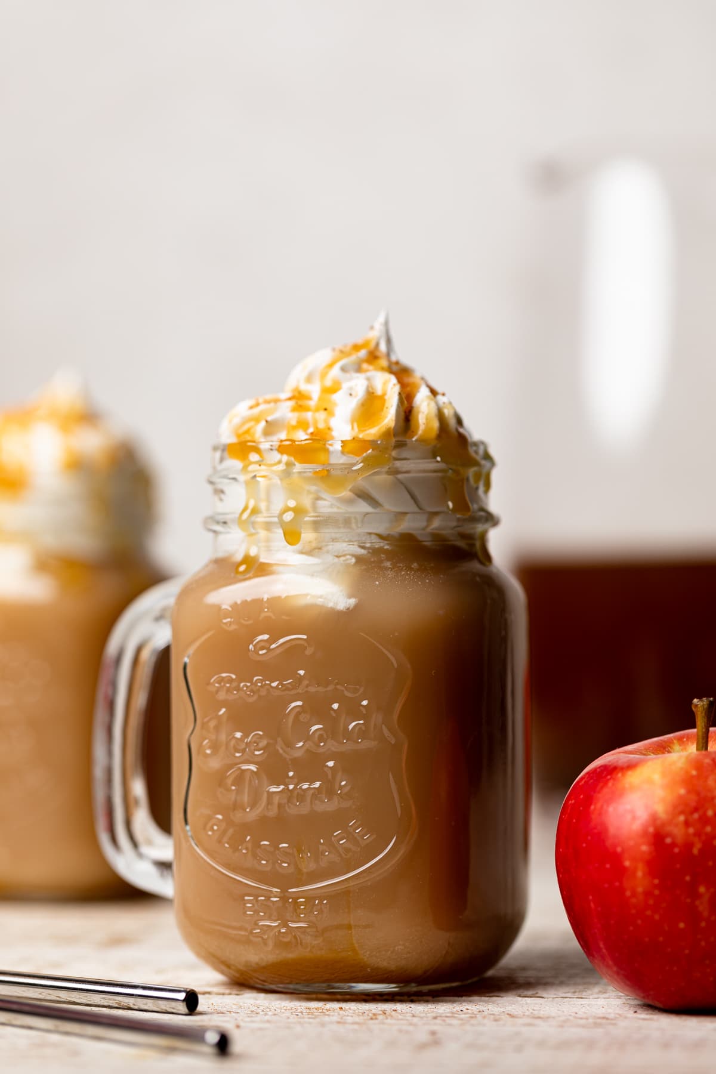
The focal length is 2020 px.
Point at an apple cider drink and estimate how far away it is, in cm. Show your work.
Location: (349, 697)
Opposite edges: (349, 348), (349, 987)
Size in the image = 987 - 348 = 639 px
Actual size: about 14.4 cm
Distance = focal length * actual size / size in the image = 2020 * 14.4 / 639 = 45.5 cm
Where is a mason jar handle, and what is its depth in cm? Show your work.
Location: (127, 744)
Opposite edges: (129, 882), (133, 601)
Size in the image = sqrt((133 - 129)^2 + (882 - 601)^2) = 281 px
Actual size: about 7.3 cm
Distance = focal length * actual size / size in the image = 2020 * 7.3 / 281 = 52.5 cm
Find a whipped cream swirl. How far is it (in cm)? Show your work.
Location: (348, 401)
Opposite edges: (228, 413), (440, 392)
Size in the image = sqrt((440 - 228)^2 + (413 - 392)^2) = 213 px
Actual size: about 4.9 cm
Distance = focal length * actual size / size in the image = 2020 * 4.9 / 213 = 46.5 cm
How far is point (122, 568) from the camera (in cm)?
60.5
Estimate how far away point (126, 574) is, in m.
0.60
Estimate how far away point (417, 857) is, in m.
0.45
